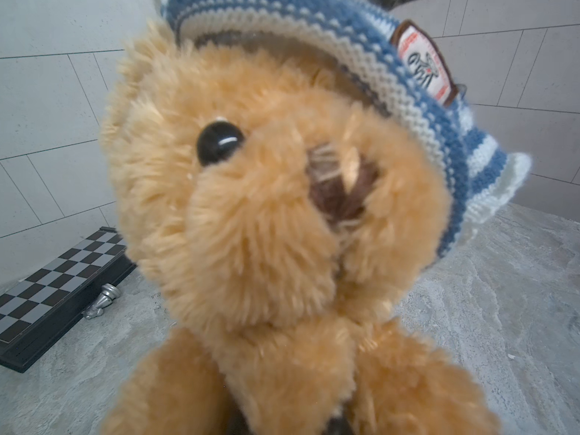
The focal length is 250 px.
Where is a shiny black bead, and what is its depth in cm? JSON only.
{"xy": [219, 141], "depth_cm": 6.3}
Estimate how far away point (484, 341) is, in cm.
31.3
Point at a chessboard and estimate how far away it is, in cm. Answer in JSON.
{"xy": [20, 324], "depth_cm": 33.8}
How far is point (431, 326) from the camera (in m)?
0.334
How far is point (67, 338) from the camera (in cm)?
35.9
